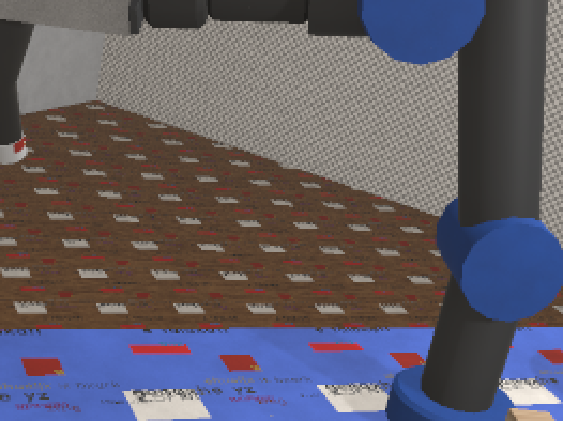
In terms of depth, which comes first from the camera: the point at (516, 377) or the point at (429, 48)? the point at (429, 48)
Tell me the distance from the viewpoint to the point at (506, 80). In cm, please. 79.8 centimetres
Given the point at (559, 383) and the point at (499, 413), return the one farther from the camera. the point at (559, 383)
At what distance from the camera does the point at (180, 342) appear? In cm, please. 98.6 centimetres
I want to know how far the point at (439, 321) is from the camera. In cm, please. 89.5 centimetres
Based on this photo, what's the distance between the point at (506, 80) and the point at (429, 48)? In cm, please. 9.8 centimetres
